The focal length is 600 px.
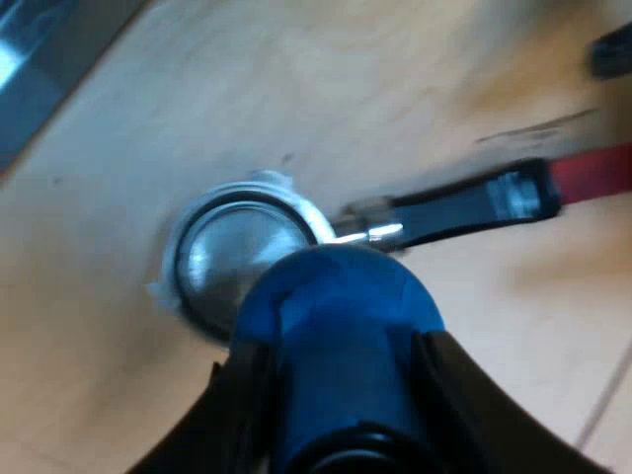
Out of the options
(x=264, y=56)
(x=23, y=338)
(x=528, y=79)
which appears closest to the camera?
(x=23, y=338)

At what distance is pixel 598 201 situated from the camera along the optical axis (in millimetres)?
292

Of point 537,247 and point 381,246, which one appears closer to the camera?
point 381,246

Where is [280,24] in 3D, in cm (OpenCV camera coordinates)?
(-1.9, -10.0, 26.5)

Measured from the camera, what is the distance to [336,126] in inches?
10.43

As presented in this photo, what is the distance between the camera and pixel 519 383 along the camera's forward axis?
27.0 cm

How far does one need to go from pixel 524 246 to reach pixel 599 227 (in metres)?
0.04

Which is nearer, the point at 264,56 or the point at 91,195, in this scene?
the point at 91,195

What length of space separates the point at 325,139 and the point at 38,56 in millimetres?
116

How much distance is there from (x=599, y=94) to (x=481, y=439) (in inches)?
10.63

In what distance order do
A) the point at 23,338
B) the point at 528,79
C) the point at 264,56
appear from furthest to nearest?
the point at 528,79 > the point at 264,56 > the point at 23,338

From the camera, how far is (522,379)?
271 millimetres

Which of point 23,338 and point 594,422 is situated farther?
point 594,422

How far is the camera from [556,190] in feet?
0.82

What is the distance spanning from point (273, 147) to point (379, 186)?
0.05 metres

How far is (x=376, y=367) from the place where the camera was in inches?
3.80

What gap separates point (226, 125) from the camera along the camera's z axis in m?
0.25

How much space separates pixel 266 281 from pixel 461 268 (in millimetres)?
162

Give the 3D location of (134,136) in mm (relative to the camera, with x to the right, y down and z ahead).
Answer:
(-76, -47, 243)

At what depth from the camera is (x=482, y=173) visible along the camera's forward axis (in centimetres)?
27.9

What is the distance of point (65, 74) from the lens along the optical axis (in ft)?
0.70

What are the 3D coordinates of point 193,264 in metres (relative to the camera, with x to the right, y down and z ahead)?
(-0.048, 0.005, 0.221)

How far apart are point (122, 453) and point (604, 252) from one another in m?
0.23
